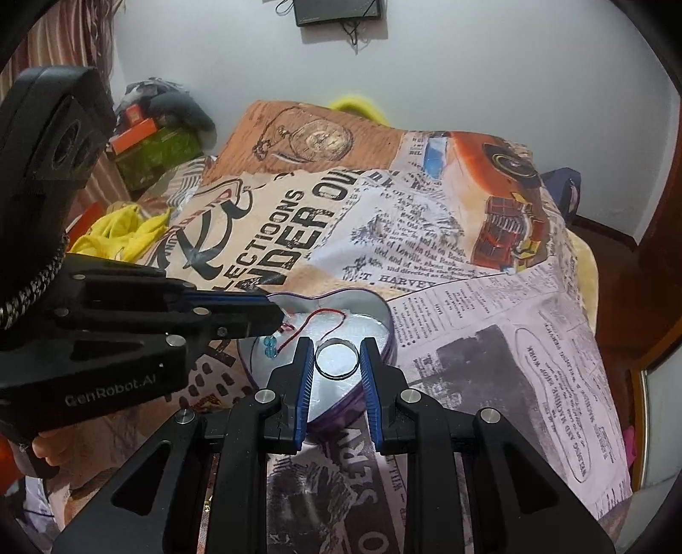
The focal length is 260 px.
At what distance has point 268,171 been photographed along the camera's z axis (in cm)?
44.9

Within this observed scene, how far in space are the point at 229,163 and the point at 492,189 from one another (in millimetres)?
543

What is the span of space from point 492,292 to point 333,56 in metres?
1.320

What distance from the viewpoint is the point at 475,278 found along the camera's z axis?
0.711 ft

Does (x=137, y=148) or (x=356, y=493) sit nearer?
(x=356, y=493)

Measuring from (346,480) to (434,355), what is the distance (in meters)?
0.100

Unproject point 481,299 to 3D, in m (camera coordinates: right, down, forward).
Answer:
(0.124, 0.015, 0.194)

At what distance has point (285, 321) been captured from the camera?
0.180 m

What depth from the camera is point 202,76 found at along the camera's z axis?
108.7 centimetres

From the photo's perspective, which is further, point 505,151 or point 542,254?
point 505,151

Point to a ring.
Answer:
(335,359)

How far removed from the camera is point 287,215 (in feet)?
0.936

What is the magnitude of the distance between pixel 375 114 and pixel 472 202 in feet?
3.343

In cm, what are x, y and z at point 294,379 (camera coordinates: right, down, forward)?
(-1.4, 3.6, 9.2)

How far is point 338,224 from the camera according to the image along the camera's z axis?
0.266 meters

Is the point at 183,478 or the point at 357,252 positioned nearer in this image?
the point at 183,478

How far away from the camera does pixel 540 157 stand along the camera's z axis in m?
0.939

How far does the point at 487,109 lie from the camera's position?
35.19 inches
